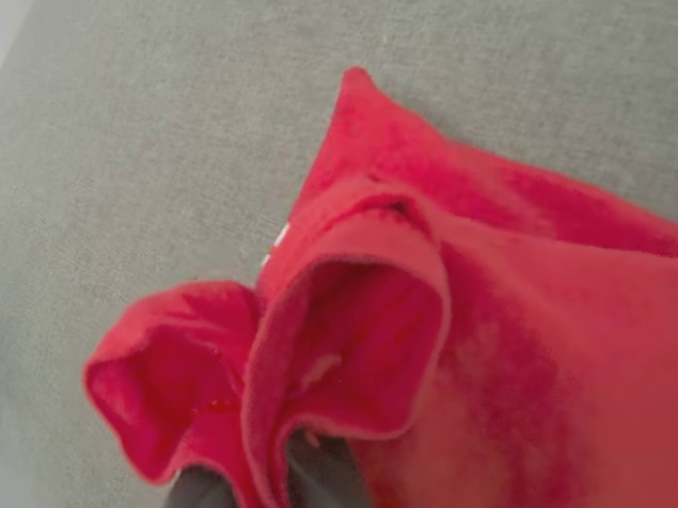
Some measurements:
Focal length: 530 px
In terms of depth, which comes first from the camera: the spot at pixel 207,257 or the spot at pixel 586,104?
Answer:
the spot at pixel 586,104
In terms of depth, which comes first from the camera: the spot at pixel 37,125 or the spot at pixel 222,26?
Answer:
the spot at pixel 222,26
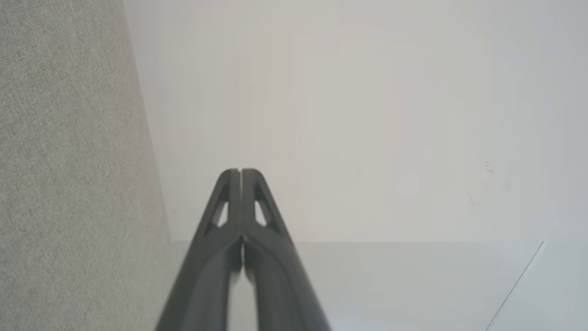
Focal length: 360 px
In terms of depth, which comes first from the camera: the spot at pixel 40,118 or the spot at pixel 91,74?
Answer:
the spot at pixel 40,118
In terms of depth, which comes first from the camera: the spot at pixel 53,75 or the spot at pixel 115,58?
Answer:
the spot at pixel 53,75
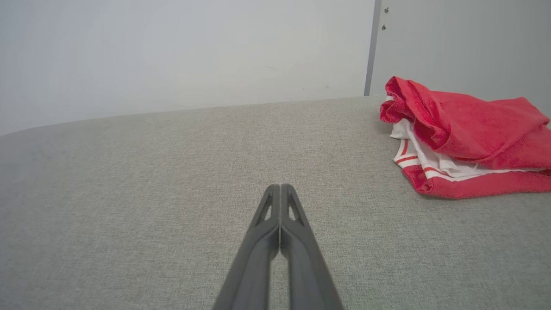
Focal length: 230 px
In terms of depth, which comes first from the camera: the spot at pixel 59,189 or the spot at pixel 512,208?
Answer:
the spot at pixel 512,208
In terms of depth, which comes first from the camera: the spot at pixel 389,261 or the spot at pixel 199,34?
Answer:
the spot at pixel 389,261
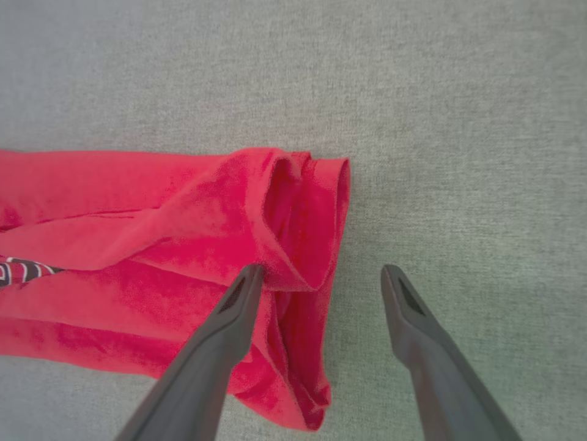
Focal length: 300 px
In terms of depth, which comes first from the camera: the spot at pixel 584,353 or the spot at pixel 94,128?
Answer:
the spot at pixel 584,353
